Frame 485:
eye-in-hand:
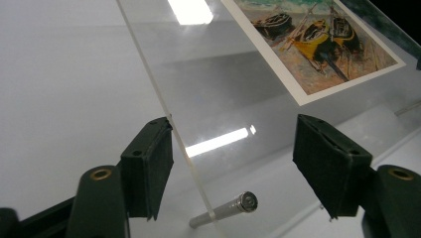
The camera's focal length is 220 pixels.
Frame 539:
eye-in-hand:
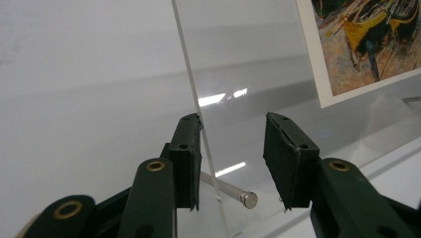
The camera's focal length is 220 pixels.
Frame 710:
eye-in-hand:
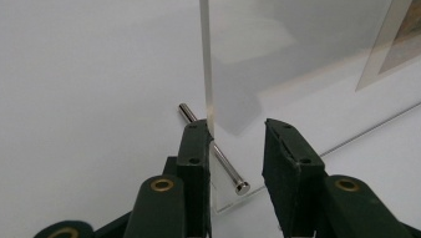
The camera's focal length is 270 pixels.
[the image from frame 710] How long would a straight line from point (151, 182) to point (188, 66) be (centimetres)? Going straight from point (151, 182) to point (188, 66) covers 13.7cm.
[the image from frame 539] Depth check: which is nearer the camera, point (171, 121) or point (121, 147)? Of point (121, 147) and point (171, 121), the one nearer the lens is point (121, 147).
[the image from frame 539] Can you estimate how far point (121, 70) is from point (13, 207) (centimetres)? Point (121, 70) lies at a distance from point (13, 207) of about 14.3cm.
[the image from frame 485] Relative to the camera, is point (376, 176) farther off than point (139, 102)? nope
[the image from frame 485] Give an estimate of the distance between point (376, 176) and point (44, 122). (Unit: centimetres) The vector from point (376, 176) to point (44, 122) has a length of 18.7cm.
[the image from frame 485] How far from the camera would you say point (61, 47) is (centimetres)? The estimated depth of point (61, 47) from the camera is 19.5cm.
